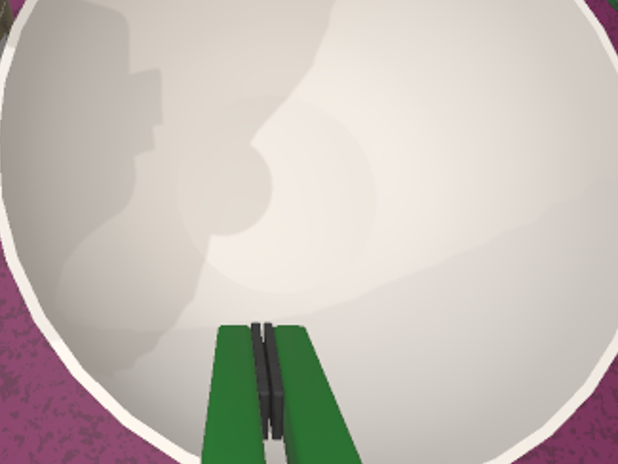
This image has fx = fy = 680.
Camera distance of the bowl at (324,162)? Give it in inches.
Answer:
I'd estimate 11 inches.
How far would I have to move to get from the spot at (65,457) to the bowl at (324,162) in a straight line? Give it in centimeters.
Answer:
Looks like 15 centimeters.
